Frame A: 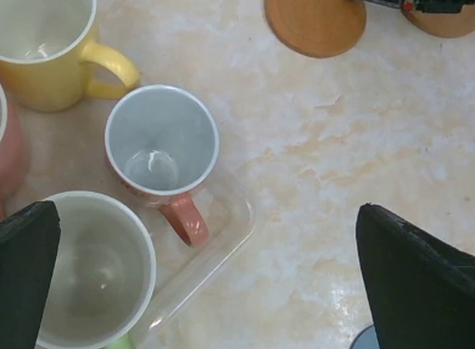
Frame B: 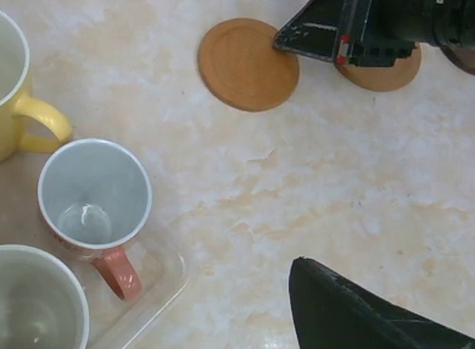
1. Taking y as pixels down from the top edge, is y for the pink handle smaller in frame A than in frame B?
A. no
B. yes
B. yes
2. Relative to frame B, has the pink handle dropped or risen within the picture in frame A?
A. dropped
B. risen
B. risen
